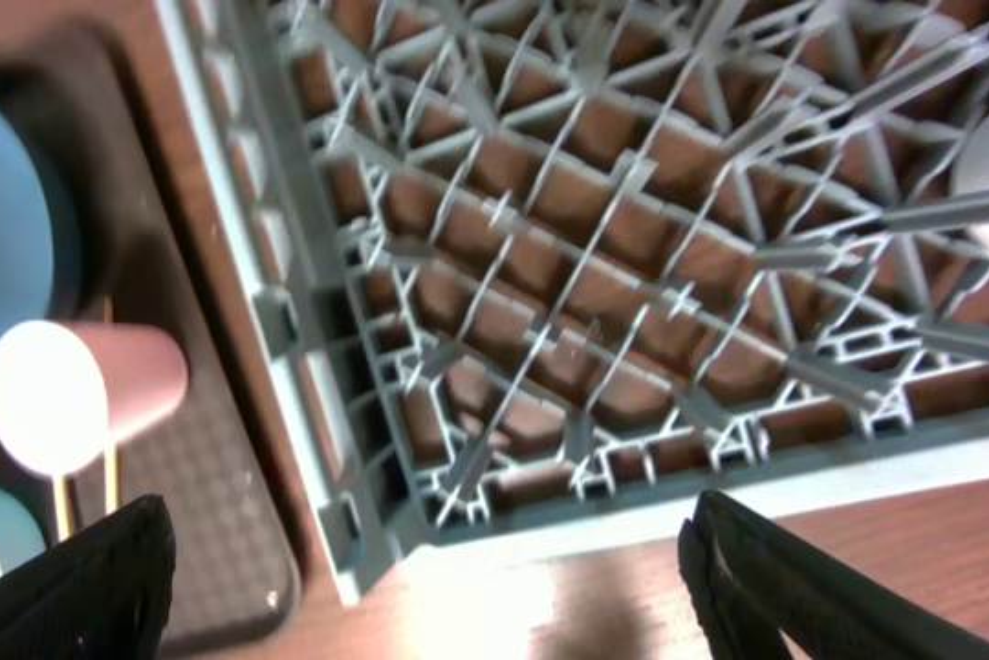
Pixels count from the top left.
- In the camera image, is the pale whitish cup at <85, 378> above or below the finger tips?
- above
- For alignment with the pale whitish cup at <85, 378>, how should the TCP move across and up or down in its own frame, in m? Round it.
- left 0.17 m, then down 0.08 m
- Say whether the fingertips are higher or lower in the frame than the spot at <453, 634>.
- higher
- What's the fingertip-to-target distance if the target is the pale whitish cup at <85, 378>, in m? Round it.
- 0.26 m
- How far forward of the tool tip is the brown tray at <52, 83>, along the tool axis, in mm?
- 338 mm
